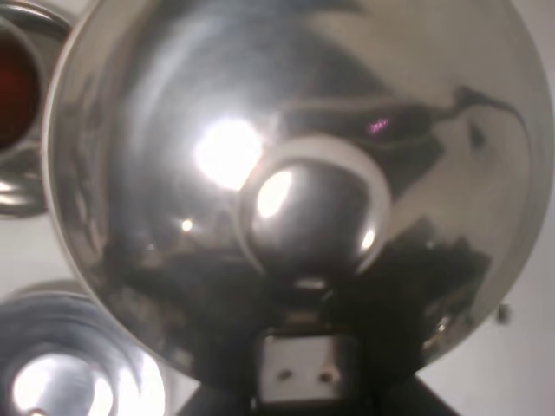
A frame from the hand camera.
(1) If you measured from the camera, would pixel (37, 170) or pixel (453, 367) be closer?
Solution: Pixel (37, 170).
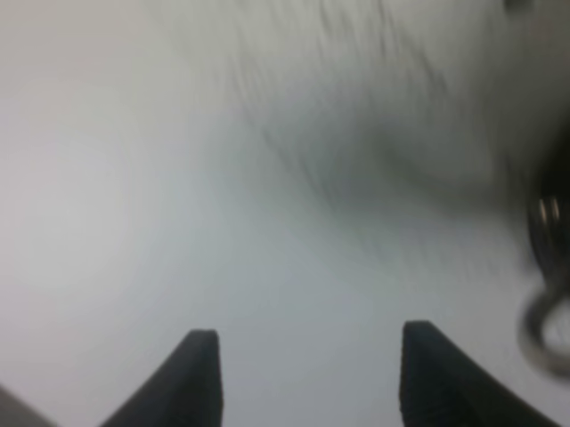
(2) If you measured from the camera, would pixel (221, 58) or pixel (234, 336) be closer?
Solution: Pixel (221, 58).
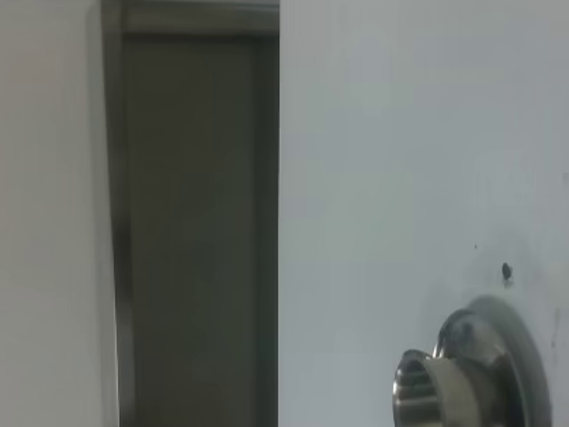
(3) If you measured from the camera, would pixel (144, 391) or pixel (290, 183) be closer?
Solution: Pixel (290, 183).
